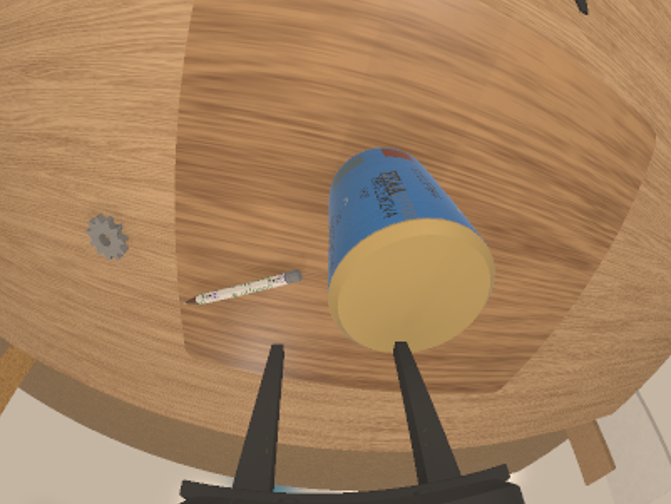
Operator: Tell me how far into the scene the gear located at [112, 231] sits, measured from the camera. A rough figure will do. Spell it out.
Robot: twenty-two centimetres
Operator: Straight-line distance, the pencil located at [246, 287] to the spot at pixel [30, 303]? A rough figure will do. Spell it out.
Robot: thirty-eight centimetres
Operator: Next: the pencil located at [246, 287] or the can located at [402, 255], which is closer to the camera?
Robot: the can
Operator: What depth would a depth sensor at the camera report for the spot at pixel [558, 339]? A rough figure will do. Spell it out.
Robot: thirty-two centimetres
Operator: distance camera the spot at pixel [30, 303]
A rough figure will do. Spell it out.
Robot: twenty-nine centimetres
Operator: how far is it the gear located at [112, 231] to the spot at pixel [558, 339]
A rough figure will do. Spell it out.
Robot: fifty-two centimetres
Operator: What's the length of the vector from the spot at pixel [442, 136] to the can located at [402, 255]? A rough figure will do. Spell it out.
Robot: twelve centimetres
Operator: Would you say the spot at pixel [124, 176] or the spot at pixel [484, 335] is farther from the camera?
Robot: the spot at pixel [484, 335]
